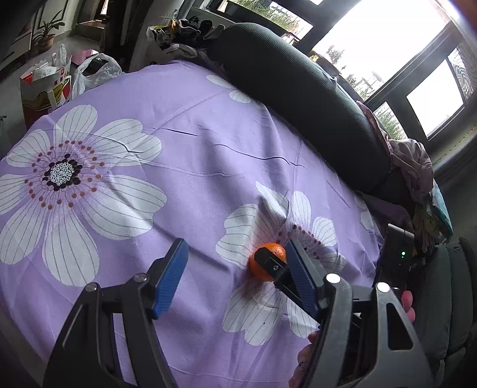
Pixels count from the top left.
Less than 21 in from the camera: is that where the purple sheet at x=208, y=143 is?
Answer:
Yes.
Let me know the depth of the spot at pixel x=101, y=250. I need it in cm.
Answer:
About 13 cm.
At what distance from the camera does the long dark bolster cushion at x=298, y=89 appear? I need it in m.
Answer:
About 0.45 m.
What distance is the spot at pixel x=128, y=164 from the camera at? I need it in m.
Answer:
About 0.19 m.
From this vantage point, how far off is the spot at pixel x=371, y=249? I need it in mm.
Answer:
About 406 mm.
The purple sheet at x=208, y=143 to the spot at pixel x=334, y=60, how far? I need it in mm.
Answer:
About 1230 mm.
